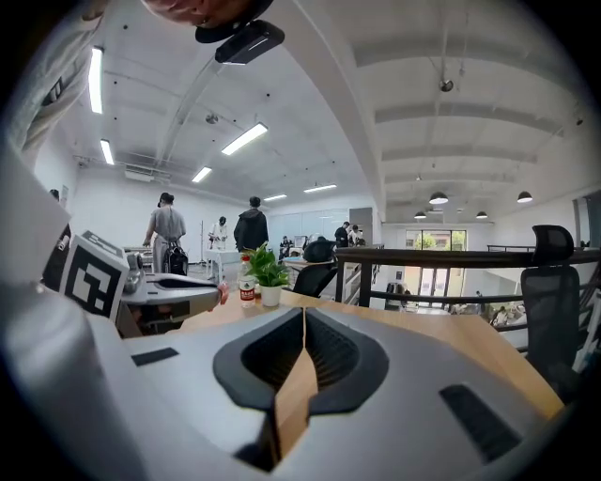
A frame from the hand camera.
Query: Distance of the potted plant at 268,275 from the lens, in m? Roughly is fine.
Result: The camera is 0.58 m from the potted plant at 268,275.
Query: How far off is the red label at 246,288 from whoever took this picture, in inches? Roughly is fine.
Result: It's about 22 in away.
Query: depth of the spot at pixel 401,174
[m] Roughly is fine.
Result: About 4.34 m from the camera.
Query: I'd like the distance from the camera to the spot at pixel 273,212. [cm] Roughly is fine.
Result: Maybe 692 cm.
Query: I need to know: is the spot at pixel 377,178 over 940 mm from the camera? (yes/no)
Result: Yes.
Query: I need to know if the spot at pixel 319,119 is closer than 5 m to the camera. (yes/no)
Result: Yes.
